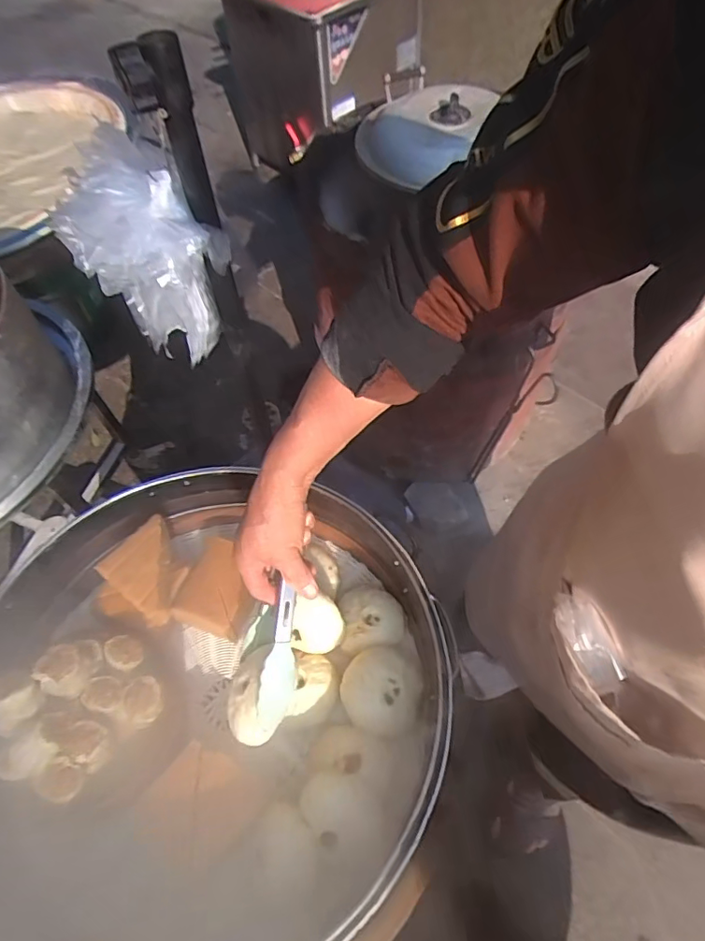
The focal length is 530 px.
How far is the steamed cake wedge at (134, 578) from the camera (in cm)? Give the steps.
Edge pixels: (155, 514), (155, 627)
Physical size ≈ 13.6 cm
Size in the image = 627 - 514 = 113 px
Distance = focal length · physical size / size in the image = 530 · 13.6 / 113 = 63.8 cm
